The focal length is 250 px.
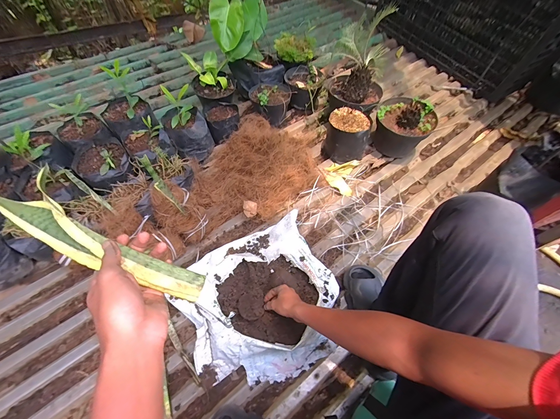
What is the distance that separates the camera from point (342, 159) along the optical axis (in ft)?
3.129

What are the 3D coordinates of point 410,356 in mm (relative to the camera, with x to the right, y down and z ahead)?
(179, 202, 349)

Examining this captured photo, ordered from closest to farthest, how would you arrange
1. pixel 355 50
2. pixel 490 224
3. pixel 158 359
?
pixel 158 359, pixel 490 224, pixel 355 50

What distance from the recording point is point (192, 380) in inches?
24.54

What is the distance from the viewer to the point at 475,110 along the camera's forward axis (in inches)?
47.06

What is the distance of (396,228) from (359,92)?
0.525 meters

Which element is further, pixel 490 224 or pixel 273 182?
pixel 273 182

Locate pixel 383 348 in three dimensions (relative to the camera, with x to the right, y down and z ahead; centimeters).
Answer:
(15.5, 20.9, 38.1)

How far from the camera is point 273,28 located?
1515mm

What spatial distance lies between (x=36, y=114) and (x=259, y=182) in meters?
1.028

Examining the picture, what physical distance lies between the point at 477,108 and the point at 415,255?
46.04 inches

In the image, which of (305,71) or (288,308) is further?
(305,71)

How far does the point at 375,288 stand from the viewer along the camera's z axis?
698 millimetres

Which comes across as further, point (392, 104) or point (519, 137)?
point (519, 137)

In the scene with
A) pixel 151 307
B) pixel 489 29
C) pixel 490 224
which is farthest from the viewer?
pixel 489 29

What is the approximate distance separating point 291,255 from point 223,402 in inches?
15.51

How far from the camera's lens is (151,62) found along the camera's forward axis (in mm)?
1294

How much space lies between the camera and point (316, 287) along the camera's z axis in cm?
69.6

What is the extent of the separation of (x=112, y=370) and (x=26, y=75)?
1.608 meters

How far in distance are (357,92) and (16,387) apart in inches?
51.86

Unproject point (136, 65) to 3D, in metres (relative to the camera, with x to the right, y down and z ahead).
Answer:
(-0.718, -0.724, 1.275)

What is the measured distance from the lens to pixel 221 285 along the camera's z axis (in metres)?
0.706

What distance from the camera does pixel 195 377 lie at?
0.615m
